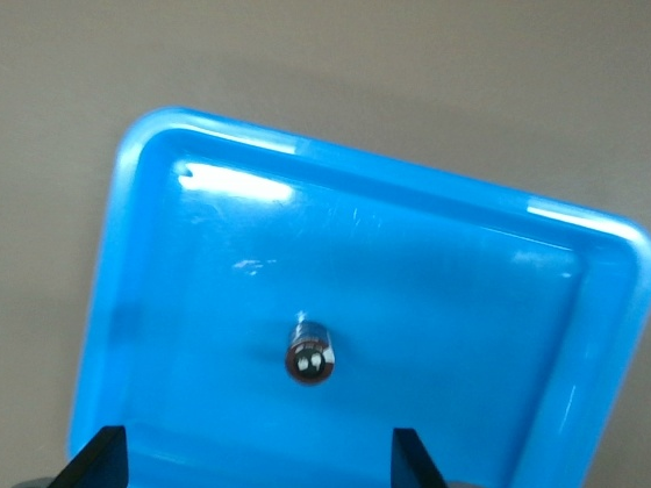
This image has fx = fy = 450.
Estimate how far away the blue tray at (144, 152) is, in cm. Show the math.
Actual size ≈ 33.6 cm
Edge pixels: (93, 292), (606, 420)
Apparent size = √((606 − 93)² + (420 − 292)²) = 529 px
Distance from the camera = focal length × actual size ÷ apparent size = 450 × 33.6 ÷ 529 = 28.6 cm
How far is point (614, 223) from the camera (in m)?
0.260
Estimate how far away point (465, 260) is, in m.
0.299
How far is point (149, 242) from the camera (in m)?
0.300
